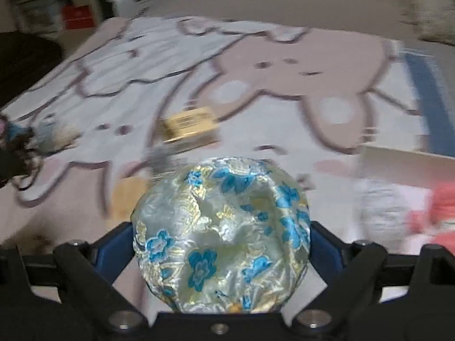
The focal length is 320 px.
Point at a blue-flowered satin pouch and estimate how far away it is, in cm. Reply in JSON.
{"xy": [221, 230], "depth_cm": 11.8}
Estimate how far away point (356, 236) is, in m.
0.298
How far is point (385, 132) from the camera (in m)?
0.401
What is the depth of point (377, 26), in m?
0.695
